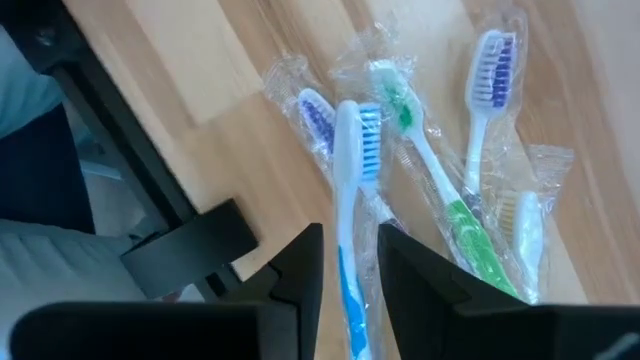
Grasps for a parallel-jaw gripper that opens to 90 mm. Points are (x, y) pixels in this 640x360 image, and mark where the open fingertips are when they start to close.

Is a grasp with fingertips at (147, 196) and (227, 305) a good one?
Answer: Yes

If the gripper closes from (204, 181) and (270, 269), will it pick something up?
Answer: No

